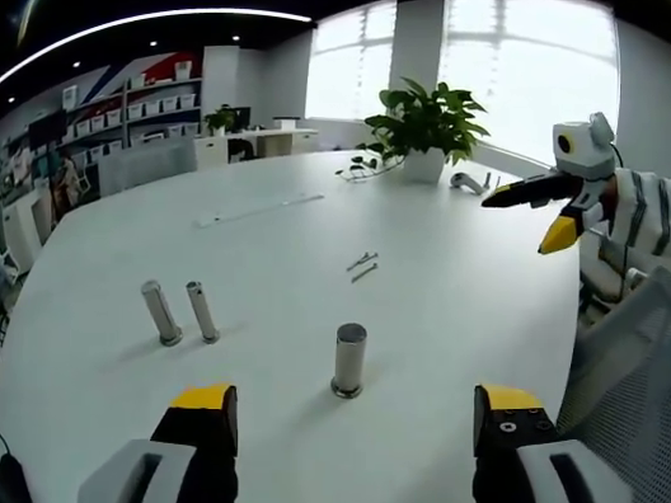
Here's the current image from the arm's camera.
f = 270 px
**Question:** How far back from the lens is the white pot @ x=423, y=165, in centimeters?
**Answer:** 80.3 centimeters.

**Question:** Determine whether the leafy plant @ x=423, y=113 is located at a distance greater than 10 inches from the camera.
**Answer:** Yes.

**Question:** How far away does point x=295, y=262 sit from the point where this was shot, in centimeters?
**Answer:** 36.3 centimeters.

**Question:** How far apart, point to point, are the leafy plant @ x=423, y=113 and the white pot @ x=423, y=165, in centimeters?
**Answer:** 17.5 centimeters.

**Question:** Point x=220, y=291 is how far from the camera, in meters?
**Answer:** 0.298 meters.

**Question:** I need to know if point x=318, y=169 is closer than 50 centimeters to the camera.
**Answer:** No.

